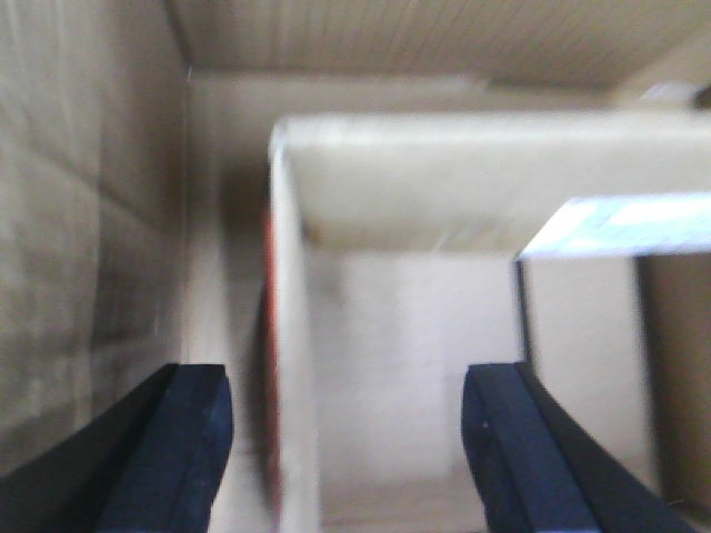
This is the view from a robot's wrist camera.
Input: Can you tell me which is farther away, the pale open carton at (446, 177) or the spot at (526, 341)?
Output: Farther: the spot at (526, 341)
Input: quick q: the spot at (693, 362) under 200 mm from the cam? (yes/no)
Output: No
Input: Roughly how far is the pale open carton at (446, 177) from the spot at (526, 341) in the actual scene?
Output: 145 mm or so.
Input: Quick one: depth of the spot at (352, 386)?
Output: 263 mm from the camera.
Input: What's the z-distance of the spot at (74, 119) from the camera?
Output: It's 130 mm away.
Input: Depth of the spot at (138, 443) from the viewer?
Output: That's 81 mm.
